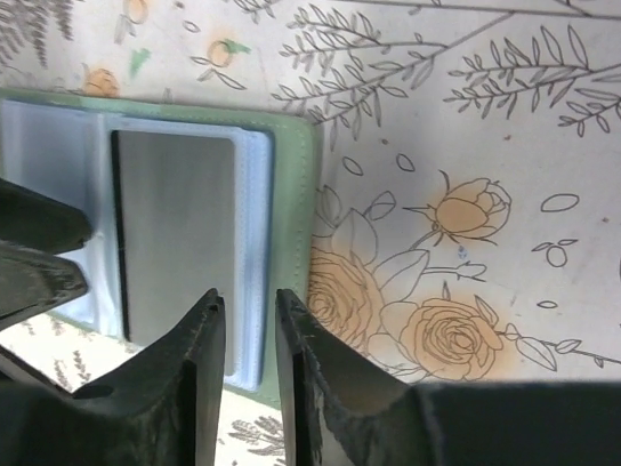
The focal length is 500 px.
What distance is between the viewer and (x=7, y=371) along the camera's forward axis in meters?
0.263

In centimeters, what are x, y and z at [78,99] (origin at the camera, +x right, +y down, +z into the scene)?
(-9.3, -5.4, 18.9)

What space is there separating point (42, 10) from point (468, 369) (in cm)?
20.3

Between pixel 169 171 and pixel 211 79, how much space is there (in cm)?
3.6

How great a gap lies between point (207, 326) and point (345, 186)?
64mm

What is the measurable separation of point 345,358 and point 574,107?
0.273 ft

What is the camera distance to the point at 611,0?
0.382ft

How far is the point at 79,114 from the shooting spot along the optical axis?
0.611 ft

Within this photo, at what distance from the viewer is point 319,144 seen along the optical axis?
15.3cm

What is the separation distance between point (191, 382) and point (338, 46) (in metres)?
0.103

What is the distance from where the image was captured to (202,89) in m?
0.165

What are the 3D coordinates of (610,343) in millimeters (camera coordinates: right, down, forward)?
(75, 28, 134)

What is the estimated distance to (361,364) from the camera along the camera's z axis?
8.9 cm

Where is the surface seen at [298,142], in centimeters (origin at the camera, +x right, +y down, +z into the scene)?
(-0.4, -2.8, 15.4)

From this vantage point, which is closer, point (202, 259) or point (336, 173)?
point (336, 173)

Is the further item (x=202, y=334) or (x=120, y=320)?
(x=120, y=320)

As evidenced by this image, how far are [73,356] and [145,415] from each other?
209 mm

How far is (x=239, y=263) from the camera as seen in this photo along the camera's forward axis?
0.169 metres

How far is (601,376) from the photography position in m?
0.137

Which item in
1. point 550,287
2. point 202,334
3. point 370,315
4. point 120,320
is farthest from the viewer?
point 120,320

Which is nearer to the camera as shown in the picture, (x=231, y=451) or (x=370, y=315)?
(x=370, y=315)

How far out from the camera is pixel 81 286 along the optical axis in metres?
0.158

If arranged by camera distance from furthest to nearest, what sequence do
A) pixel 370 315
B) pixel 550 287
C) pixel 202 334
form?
1. pixel 370 315
2. pixel 550 287
3. pixel 202 334
